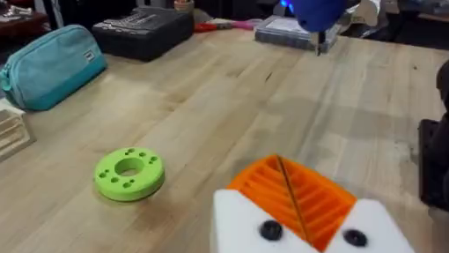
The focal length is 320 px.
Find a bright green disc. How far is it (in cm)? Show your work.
Pixel: (128, 169)
Edges: (95, 174), (164, 174)
Apparent span = 164 − 95 = 69 px
Real span ≈ 8.7 cm
Depth = focal length × real span ÷ apparent span = 320 × 8.7 ÷ 69 = 40.3 cm
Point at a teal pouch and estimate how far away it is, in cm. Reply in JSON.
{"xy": [56, 63], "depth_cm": 58.9}
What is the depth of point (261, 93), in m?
0.616
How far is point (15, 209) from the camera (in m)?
0.388
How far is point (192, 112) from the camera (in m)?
0.562
